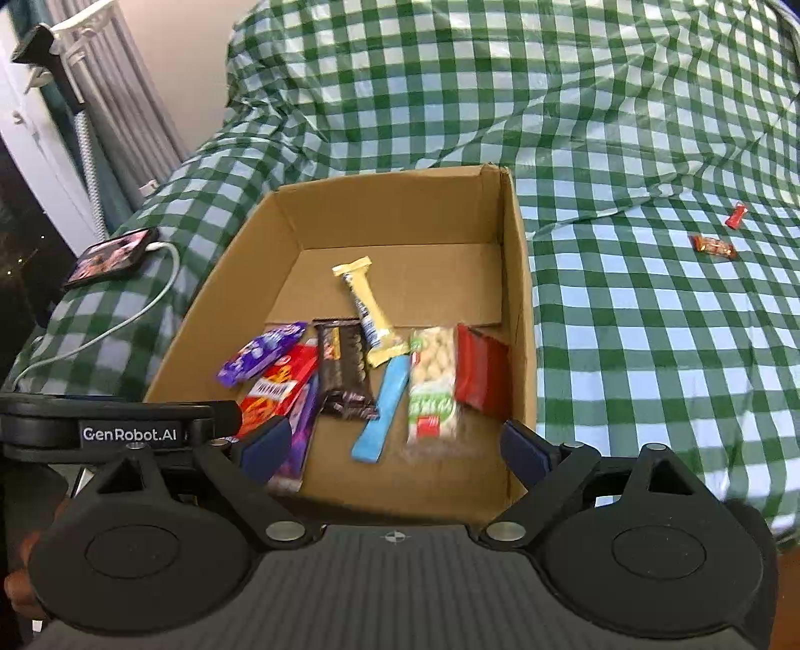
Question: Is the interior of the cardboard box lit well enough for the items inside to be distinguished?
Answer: Yes, the interior of the box is lit well enough for the individual items to be distinguished.

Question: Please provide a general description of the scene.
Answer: An open cardboard box holding several colourful wrapped items rests on a green and white checked cloth. Two small wrapped items lie on the cloth to the right of the box. Parts of a dark gripper device are visible in the foreground.

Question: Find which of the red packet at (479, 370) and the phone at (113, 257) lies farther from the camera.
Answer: the phone

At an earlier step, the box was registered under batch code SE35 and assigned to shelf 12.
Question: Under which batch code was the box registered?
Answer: The box was registered under batch code SE35.

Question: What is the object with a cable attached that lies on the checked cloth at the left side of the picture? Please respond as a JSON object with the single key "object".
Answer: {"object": "mobile phone"}

